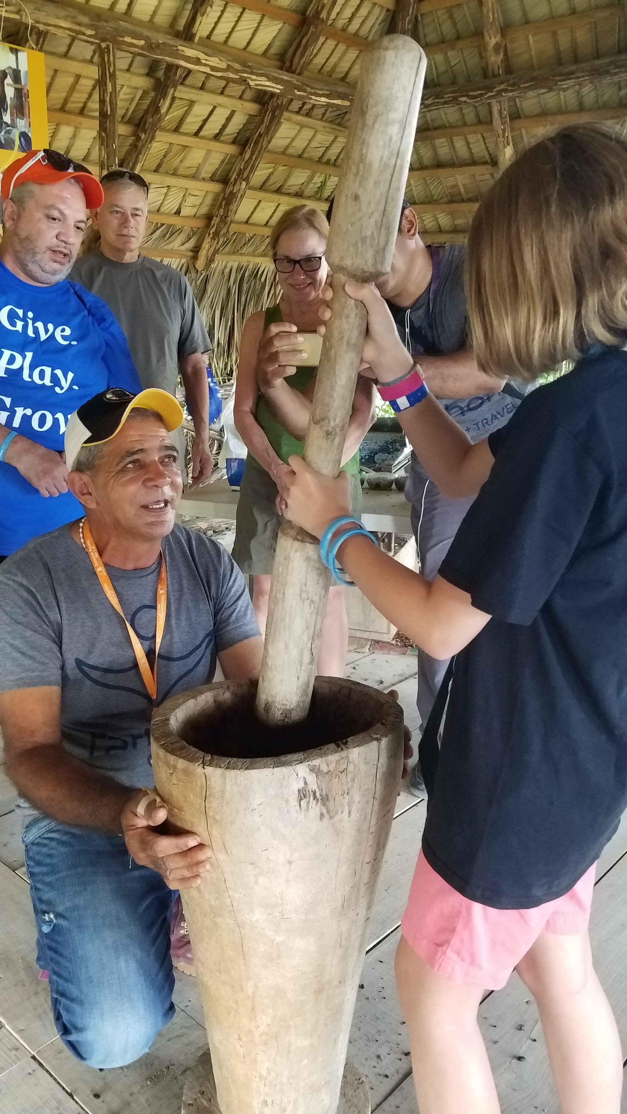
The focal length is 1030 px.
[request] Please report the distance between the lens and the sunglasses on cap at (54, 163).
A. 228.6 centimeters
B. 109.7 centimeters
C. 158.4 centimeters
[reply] A. 228.6 centimeters
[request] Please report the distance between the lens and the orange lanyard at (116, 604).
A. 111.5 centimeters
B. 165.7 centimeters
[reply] B. 165.7 centimeters
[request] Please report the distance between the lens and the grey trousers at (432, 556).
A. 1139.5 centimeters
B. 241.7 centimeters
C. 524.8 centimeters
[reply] B. 241.7 centimeters
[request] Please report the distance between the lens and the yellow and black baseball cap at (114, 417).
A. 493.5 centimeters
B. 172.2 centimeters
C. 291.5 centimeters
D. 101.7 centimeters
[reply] B. 172.2 centimeters
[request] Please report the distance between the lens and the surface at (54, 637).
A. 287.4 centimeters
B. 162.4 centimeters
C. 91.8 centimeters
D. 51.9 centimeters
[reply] B. 162.4 centimeters
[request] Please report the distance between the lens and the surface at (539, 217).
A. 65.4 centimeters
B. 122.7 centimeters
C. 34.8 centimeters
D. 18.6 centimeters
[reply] B. 122.7 centimeters
